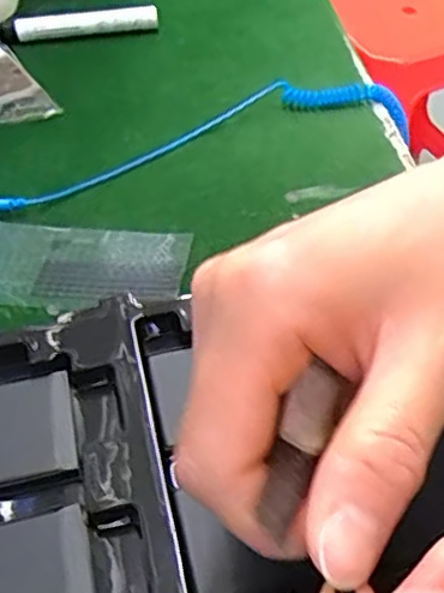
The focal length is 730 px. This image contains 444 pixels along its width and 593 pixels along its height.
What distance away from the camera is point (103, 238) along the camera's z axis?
1.296ft

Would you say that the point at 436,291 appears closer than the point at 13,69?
Yes

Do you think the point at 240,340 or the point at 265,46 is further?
the point at 265,46

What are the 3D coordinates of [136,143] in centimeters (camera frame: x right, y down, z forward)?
(-5.3, -9.3, 46.7)

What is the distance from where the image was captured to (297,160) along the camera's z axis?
438 millimetres

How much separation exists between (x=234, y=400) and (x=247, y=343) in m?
0.013

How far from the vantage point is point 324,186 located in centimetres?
42.5

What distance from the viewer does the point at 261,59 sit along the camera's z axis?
21.00 inches

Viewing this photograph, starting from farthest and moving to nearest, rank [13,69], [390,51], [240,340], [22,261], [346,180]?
[390,51] → [13,69] → [346,180] → [22,261] → [240,340]

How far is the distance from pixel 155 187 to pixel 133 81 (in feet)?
0.373

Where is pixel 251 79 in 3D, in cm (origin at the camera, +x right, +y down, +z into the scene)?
(2.1, -14.6, 51.7)

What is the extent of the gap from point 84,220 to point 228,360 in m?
0.280

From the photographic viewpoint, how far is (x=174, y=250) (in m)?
0.393

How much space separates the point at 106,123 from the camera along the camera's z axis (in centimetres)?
48.0

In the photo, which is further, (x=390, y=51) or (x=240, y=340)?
(x=390, y=51)

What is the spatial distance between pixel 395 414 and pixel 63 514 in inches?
4.93

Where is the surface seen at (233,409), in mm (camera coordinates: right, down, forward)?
(3, 25, 158)

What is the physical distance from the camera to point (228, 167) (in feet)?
1.449

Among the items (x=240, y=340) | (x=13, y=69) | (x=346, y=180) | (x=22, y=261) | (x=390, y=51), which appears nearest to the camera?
(x=240, y=340)

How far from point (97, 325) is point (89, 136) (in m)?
0.221

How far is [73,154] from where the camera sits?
46.2cm

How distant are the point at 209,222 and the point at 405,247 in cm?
24.7

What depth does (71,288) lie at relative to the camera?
373 millimetres
